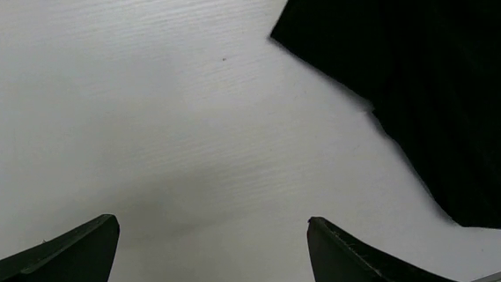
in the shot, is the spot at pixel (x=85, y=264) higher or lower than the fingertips Lower.
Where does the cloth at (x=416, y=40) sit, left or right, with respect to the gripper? Right.
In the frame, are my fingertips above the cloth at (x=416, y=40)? No.
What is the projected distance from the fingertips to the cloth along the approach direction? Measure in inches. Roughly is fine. 8 in.
